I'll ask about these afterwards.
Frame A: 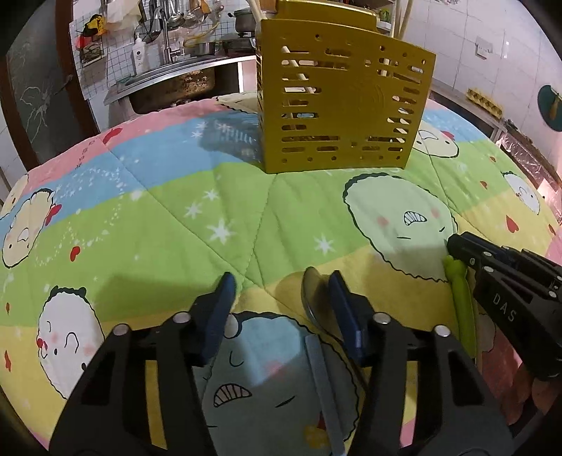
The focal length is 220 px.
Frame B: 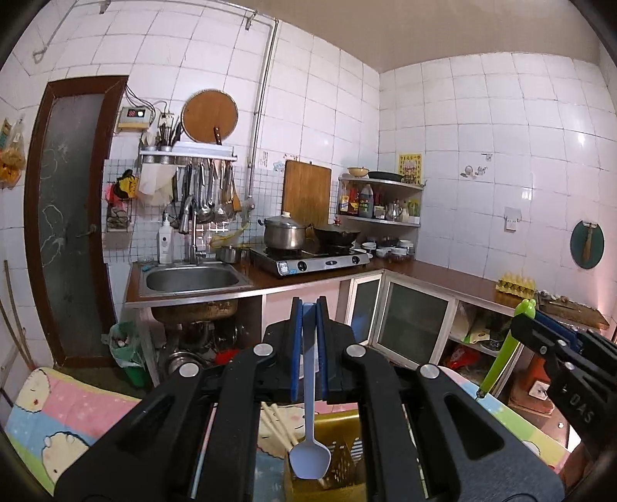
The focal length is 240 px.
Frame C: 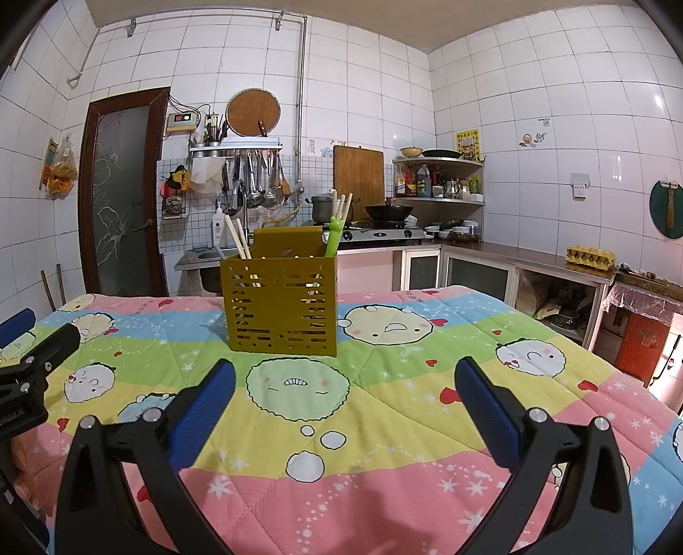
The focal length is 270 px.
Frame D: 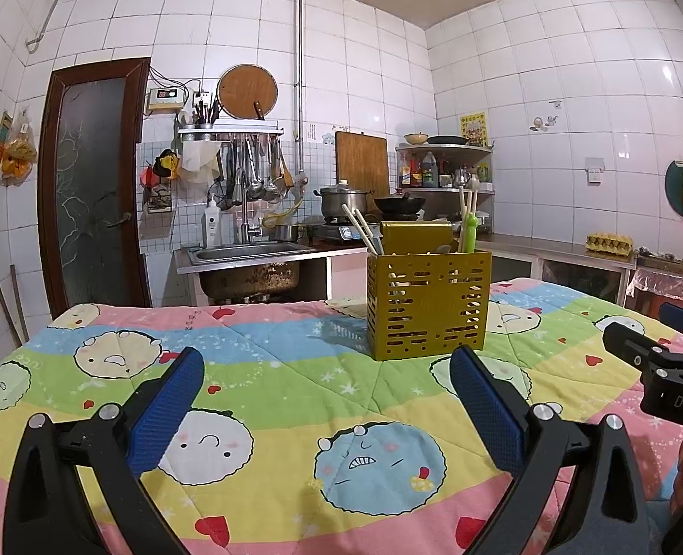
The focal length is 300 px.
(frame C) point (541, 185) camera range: 139.3 cm
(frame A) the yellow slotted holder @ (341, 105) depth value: 14.7 cm
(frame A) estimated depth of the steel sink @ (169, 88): 72.6 cm
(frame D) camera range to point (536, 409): 6.5 cm
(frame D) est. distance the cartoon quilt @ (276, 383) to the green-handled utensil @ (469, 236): 31.3 cm
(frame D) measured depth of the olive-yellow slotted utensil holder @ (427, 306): 34.8 cm
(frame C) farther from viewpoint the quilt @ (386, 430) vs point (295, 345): point (295, 345)
